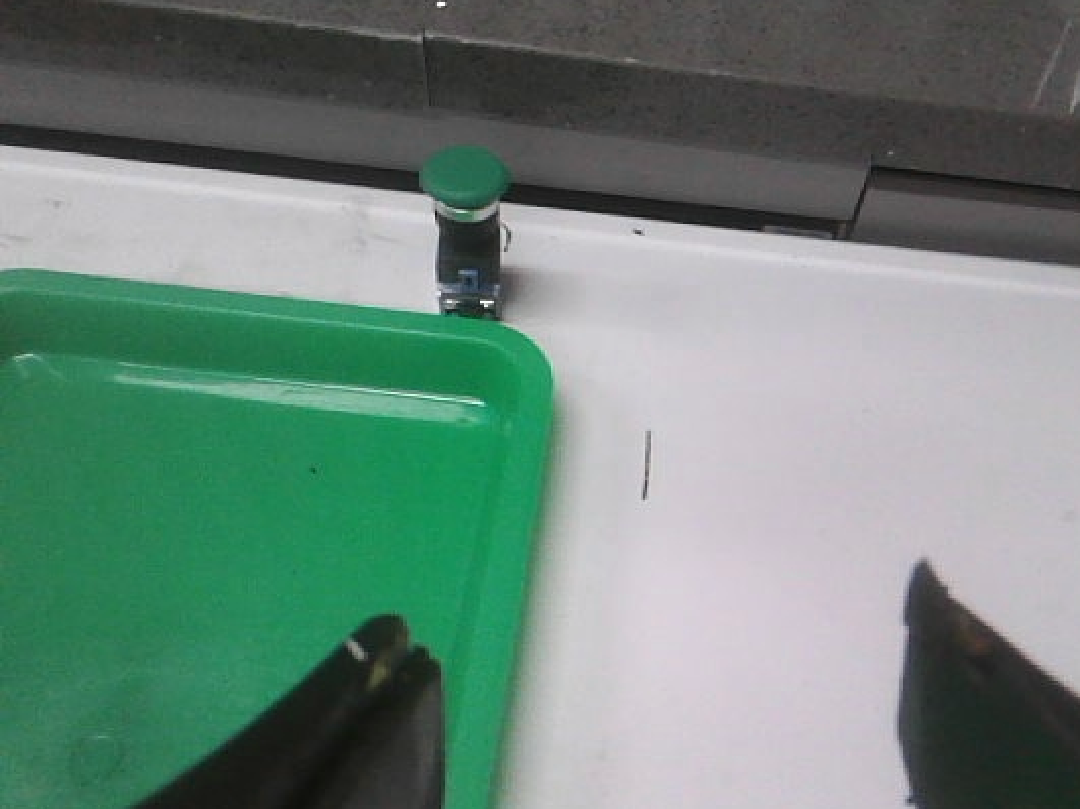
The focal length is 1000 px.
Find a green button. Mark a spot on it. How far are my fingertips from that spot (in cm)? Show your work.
Where the fingertips would meet: at (670, 681), depth ~ 11.7 cm
Green button: at (468, 177), depth ~ 43.8 cm
Ahead = object depth - fingertip depth = 43.8 - 11.7 = 32.1 cm
Right of the fingertips ~ -8.0 cm
Down from the fingertips ~ -13.2 cm
Straight-line distance = sqrt(ahead**2 + right**2 + down**2) = sqrt(32.1**2 + (-8.0)**2 + (-13.2)**2) = 35.6 cm
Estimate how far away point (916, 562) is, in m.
0.423
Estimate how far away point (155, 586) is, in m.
0.376
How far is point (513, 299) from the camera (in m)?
0.499
